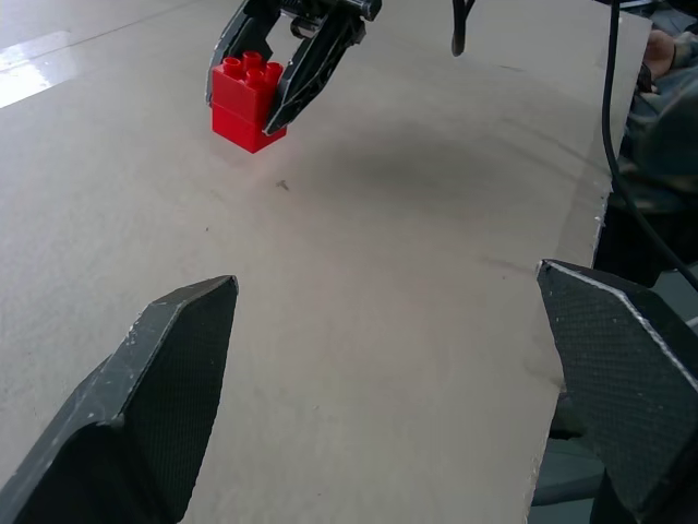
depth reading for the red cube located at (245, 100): 24 cm
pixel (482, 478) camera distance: 16 cm
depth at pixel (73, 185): 23 cm
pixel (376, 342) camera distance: 19 cm
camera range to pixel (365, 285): 21 cm
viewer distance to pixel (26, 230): 20 cm
